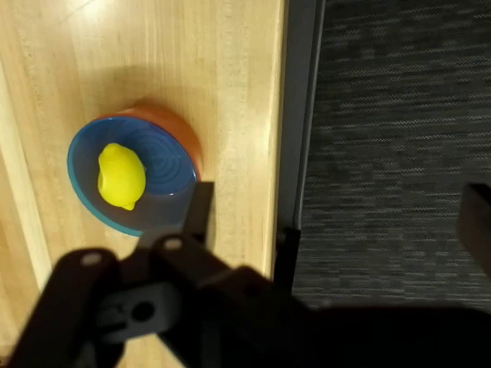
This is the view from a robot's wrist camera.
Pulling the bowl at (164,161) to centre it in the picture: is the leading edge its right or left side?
right
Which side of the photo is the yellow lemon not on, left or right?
right
